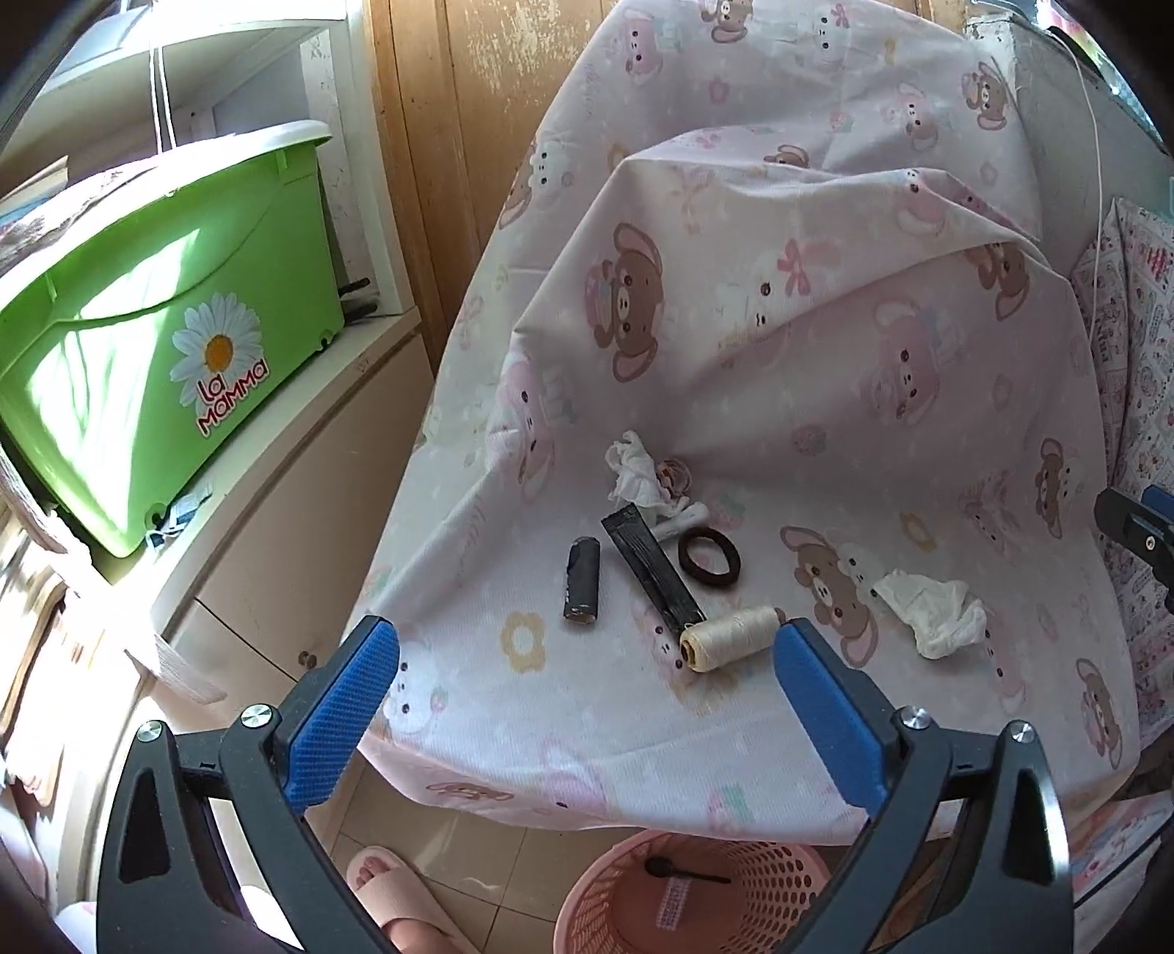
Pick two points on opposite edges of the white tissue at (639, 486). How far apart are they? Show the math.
Actual span ~ 5.5 cm
Opposite edges: (609, 448), (663, 517)
Span in the image = sqrt((663 - 609)**2 + (517 - 448)**2) = 88 px
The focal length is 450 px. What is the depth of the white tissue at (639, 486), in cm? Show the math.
Depth = focal length * actual span / span in the image = 450 * 5.5 / 88 = 28.1 cm
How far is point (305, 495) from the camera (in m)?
0.40
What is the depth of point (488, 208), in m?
0.56
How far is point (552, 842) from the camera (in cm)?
45.0
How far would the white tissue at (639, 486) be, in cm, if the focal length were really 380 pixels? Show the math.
Depth = focal length * actual span / span in the image = 380 * 5.5 / 88 = 23.8 cm
